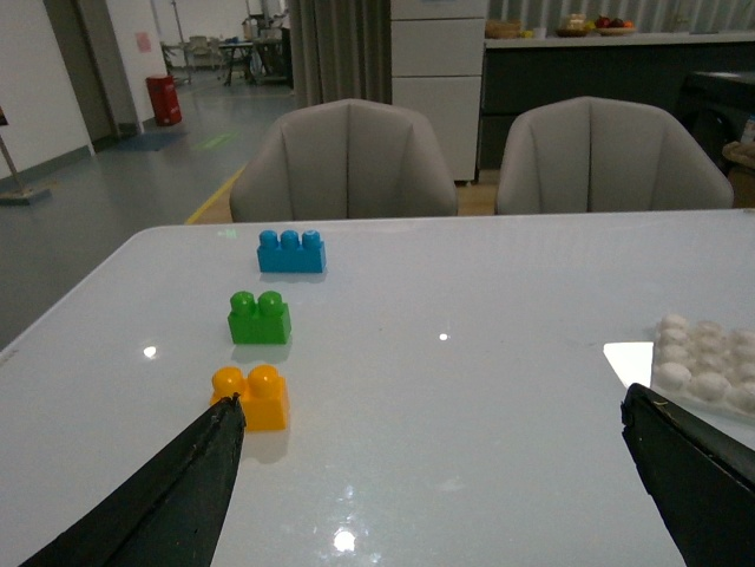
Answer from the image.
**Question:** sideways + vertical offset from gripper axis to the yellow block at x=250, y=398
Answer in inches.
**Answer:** left by 4.7 / down by 8.7

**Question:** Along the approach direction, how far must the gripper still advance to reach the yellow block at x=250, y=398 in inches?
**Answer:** 9.2

